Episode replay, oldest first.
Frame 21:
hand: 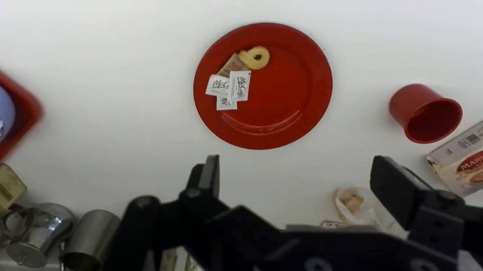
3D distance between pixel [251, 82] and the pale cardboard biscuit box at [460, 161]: 46 cm.
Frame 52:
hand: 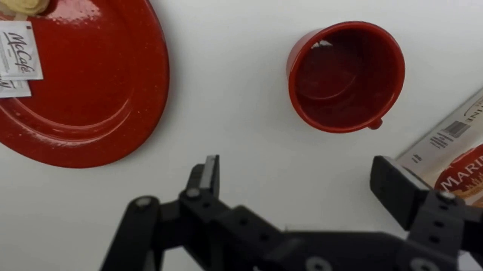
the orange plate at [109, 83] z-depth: 33 cm.
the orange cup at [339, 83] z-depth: 32 cm.
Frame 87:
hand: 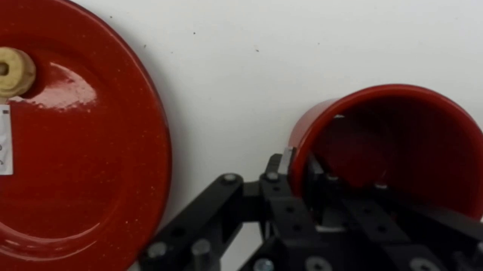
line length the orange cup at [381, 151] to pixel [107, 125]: 23 cm.
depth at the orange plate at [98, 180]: 25 cm.
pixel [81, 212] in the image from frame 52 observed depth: 41 cm.
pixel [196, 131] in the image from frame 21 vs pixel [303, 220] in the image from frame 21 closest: Pixel [196, 131] in the image from frame 21.
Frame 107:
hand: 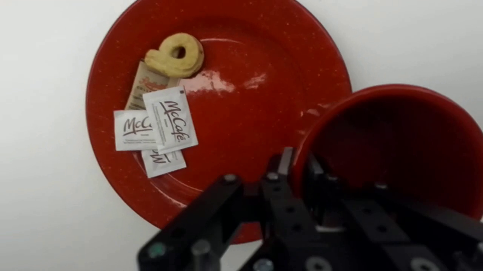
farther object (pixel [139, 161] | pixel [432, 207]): Pixel [139, 161].
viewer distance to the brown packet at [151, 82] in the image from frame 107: 29 cm.
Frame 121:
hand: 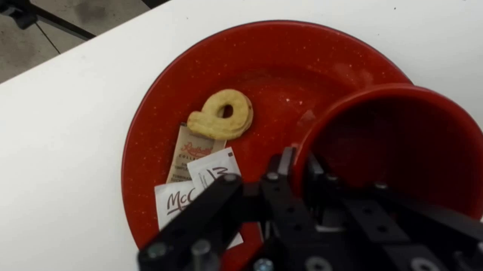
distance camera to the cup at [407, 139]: 20 cm.
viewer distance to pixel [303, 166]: 14 cm.
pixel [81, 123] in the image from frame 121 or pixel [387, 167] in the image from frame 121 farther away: Pixel [81, 123] in the image from frame 121.
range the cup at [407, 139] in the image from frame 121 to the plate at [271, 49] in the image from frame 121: 12 cm.
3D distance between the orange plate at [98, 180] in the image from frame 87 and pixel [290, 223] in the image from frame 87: 21 cm.
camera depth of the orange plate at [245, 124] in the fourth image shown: 29 cm.
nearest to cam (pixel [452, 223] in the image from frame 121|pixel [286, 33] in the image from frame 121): Pixel [452, 223] in the image from frame 121.
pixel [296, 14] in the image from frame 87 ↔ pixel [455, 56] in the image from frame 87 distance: 12 cm.
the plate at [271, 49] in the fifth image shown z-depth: 23 cm.
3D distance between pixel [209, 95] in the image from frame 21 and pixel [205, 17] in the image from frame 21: 14 cm.
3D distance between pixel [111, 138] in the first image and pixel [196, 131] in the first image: 19 cm.
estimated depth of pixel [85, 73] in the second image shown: 32 cm.
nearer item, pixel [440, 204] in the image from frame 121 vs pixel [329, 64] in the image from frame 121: Pixel [440, 204] in the image from frame 121.
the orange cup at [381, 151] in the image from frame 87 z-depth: 21 cm.
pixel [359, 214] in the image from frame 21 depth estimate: 69 cm.
